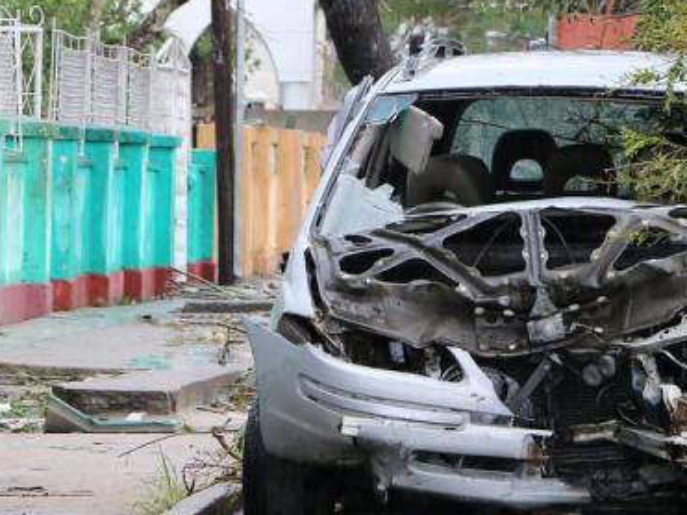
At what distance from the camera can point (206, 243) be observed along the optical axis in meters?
36.6

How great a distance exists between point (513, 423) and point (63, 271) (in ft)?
61.3

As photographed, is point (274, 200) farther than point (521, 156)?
Yes

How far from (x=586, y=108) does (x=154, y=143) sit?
21.3 m

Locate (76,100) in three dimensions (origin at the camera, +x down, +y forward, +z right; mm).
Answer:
(-1777, 27911, -3027)

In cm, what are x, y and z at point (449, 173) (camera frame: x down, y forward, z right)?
(-38, 1092, 47)

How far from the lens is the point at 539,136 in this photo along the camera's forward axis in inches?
452

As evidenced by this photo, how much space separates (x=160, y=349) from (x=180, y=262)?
12018mm

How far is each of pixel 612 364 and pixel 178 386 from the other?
7591 mm

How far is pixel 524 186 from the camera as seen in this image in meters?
11.5

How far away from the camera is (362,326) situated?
9304 mm

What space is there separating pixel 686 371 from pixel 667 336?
23 centimetres

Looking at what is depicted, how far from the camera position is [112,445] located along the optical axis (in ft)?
46.5

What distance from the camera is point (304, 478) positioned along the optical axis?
9.63 meters

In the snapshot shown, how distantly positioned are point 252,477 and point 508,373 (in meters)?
1.11

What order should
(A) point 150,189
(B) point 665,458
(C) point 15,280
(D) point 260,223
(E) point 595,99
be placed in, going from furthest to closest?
(D) point 260,223
(A) point 150,189
(C) point 15,280
(E) point 595,99
(B) point 665,458

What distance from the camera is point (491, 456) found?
894cm

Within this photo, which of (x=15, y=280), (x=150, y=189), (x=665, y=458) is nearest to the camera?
(x=665, y=458)

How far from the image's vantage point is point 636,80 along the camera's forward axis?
34.5ft

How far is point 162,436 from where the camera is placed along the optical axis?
48.1 ft

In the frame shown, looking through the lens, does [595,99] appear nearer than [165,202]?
Yes

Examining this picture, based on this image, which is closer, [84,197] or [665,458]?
[665,458]

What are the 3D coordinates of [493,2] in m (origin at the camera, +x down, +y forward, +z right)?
(-1.62, 15.57, 0.95)
